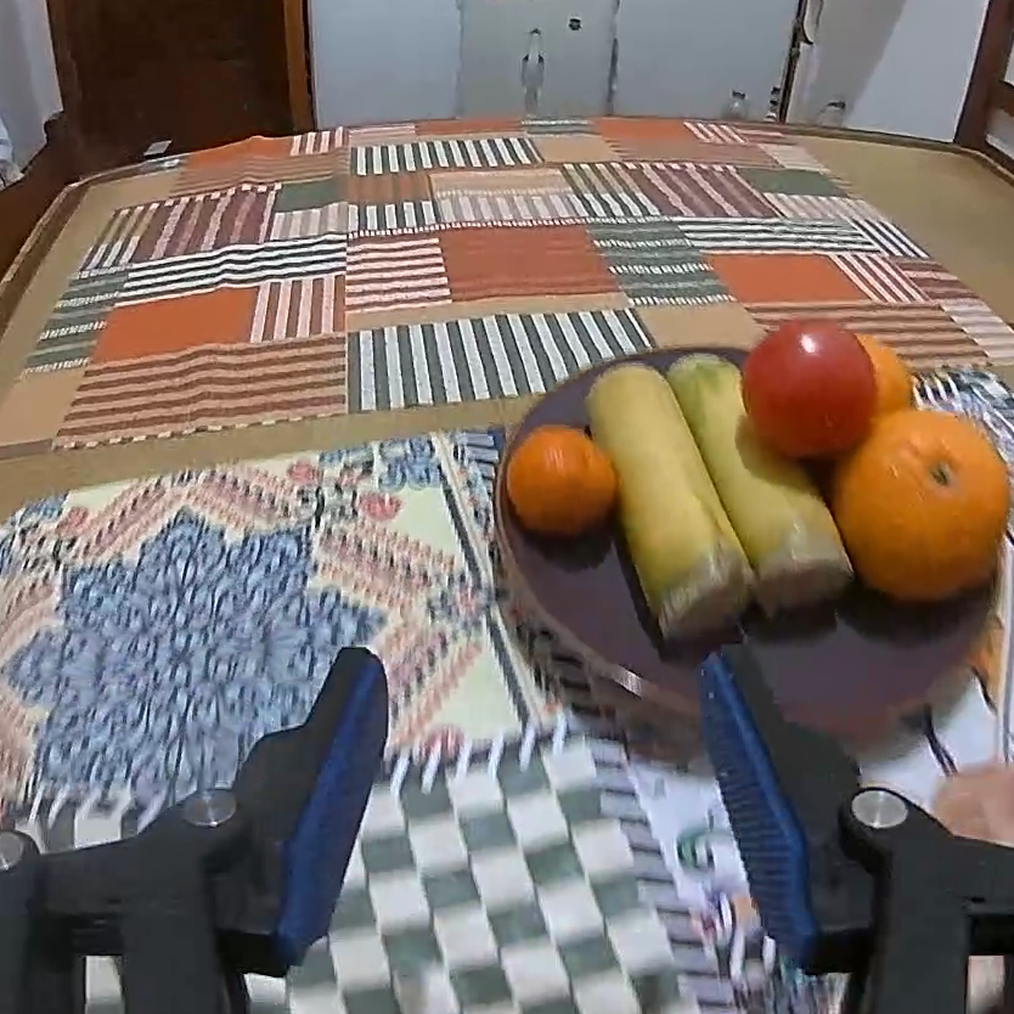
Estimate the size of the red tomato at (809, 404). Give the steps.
Actual size ≈ 4.5 cm
Edge pixels: (809, 322), (809, 456)
Size in the image = 456 - 322 = 134 px
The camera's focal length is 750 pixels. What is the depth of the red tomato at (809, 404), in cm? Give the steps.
Distance = focal length × actual size / size in the image = 750 × 4.5 / 134 = 25.2 cm
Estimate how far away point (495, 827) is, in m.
0.20
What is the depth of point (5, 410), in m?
0.60
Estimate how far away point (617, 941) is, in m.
0.17
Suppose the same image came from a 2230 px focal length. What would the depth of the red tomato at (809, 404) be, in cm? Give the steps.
Distance = focal length × actual size / size in the image = 2230 × 4.5 / 134 = 74.9 cm
